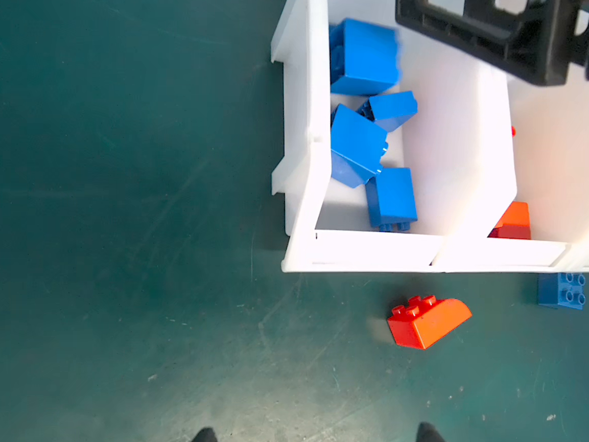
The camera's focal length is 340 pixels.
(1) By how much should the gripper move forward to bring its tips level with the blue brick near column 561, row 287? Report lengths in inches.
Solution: Around 7.2 in to go.
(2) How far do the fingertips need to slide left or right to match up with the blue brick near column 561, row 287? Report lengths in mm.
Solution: About 218 mm right.
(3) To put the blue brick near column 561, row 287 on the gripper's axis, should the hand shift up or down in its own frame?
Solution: Shift down.
